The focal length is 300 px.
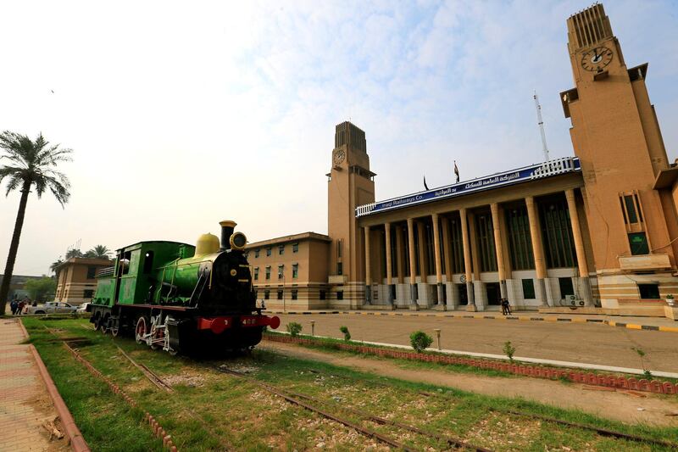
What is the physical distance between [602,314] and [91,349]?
33.2 m

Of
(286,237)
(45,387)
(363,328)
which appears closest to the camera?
(45,387)

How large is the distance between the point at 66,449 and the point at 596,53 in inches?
1594

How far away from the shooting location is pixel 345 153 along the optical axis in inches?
1812

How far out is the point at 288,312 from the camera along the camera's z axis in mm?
41062

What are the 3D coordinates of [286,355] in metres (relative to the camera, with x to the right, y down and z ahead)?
(-1.93, 4.73, 11.00)

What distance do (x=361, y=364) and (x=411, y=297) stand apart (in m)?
30.0

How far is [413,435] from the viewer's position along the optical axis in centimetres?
466

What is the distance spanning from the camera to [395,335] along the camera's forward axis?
16.1m

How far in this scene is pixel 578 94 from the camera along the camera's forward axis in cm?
2794

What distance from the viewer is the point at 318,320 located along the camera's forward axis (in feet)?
87.1

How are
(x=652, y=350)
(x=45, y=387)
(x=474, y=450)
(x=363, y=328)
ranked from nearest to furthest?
(x=474, y=450)
(x=45, y=387)
(x=652, y=350)
(x=363, y=328)

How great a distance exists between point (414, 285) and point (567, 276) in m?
15.6

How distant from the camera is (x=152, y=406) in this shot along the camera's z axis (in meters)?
5.87

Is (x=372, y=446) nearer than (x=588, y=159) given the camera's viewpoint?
Yes

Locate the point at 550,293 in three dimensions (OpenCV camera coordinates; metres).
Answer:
(19.75, 6.33, 28.19)

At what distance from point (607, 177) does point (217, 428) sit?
3267 centimetres

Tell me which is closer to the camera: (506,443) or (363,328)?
(506,443)

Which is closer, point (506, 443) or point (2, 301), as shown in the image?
point (506, 443)

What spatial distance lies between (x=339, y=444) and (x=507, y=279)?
1238 inches

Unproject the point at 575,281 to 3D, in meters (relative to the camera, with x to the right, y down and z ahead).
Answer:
(22.01, 5.22, 28.14)

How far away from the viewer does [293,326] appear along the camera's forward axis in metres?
14.4

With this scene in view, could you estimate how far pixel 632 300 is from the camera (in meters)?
22.8
